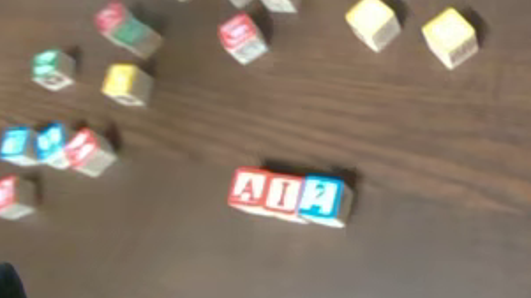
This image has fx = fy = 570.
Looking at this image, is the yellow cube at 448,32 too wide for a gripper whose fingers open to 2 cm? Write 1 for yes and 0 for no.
1
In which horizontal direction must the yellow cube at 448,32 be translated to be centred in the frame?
left
